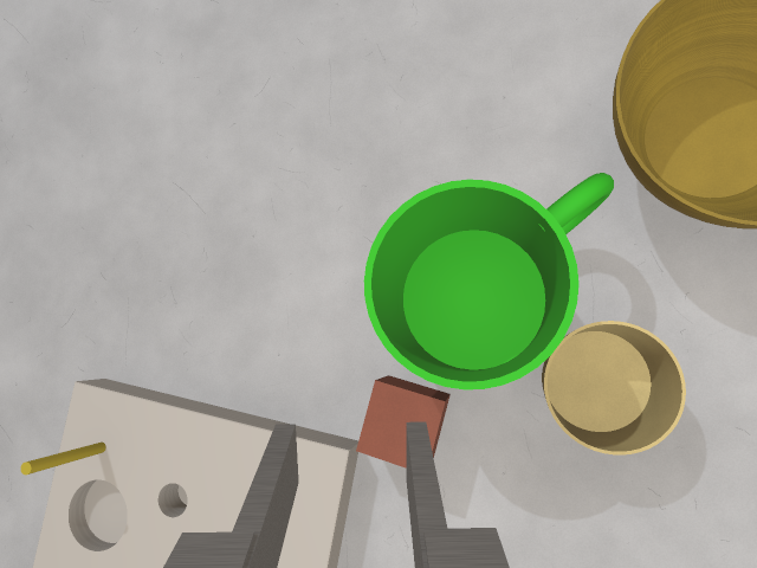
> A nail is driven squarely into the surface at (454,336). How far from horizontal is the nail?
~90 degrees
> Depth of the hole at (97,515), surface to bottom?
~0.012 m
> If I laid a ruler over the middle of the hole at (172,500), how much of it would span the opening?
~0.018 m
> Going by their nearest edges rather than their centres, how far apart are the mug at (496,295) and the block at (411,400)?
~0.012 m
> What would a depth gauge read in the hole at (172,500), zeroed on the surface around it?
~0.018 m
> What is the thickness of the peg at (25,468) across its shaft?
~0.006 m
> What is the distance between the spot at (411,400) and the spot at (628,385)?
~0.108 m
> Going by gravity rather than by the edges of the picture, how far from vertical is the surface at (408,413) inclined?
~90 degrees
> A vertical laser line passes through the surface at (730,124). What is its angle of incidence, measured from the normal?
~0 degrees
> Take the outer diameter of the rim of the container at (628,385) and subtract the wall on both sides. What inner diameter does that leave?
~0.054 m
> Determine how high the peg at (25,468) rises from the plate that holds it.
~0.048 m
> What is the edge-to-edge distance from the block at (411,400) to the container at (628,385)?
~0.045 m
